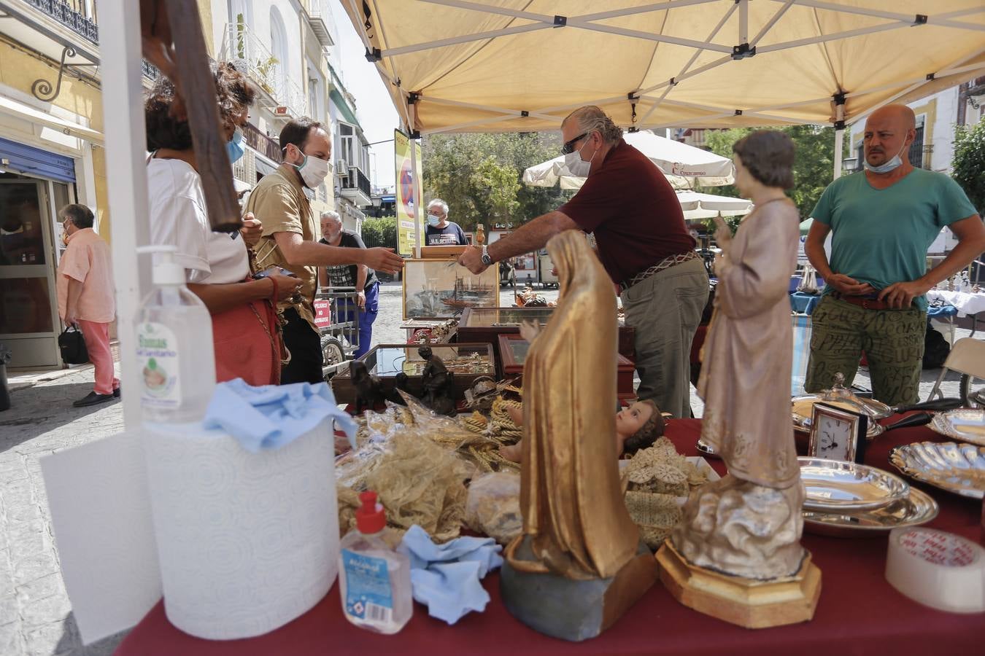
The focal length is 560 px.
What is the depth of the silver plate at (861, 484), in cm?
127.1
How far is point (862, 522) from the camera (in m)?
1.11
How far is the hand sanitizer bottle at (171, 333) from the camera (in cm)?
82.7
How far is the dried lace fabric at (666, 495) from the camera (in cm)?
122.2
